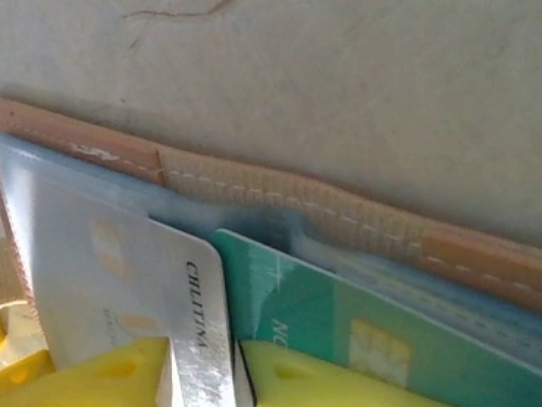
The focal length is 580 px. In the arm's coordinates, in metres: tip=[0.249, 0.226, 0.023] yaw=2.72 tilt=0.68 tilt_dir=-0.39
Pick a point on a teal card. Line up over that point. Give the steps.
Teal card: pixel (288, 303)
Where the gripper would land: (225, 348)
Offset right in the image ≈ 0.011 m
Offset up in the image ≈ 0.015 m
Image right, in the arm's axes = (cos(yaw), sin(yaw)) = (cos(2.72), sin(2.72)) = (-0.912, 0.409)
Image up, in the arm's axes = (-sin(yaw), cos(yaw)) = (-0.409, -0.912)
Move = offset right * image right + offset up * image up = 0.011 * (-0.912, 0.409) + 0.015 * (-0.409, -0.912) = (-0.016, -0.009) m
New position = tip + move = (0.249, 0.226) + (-0.016, -0.009) = (0.233, 0.217) m
Length of the move = sqrt((-0.016)^2 + (-0.009)^2) = 0.018 m
Lined up before the move (within 0.02 m)? 0.018 < 0.02, so yes
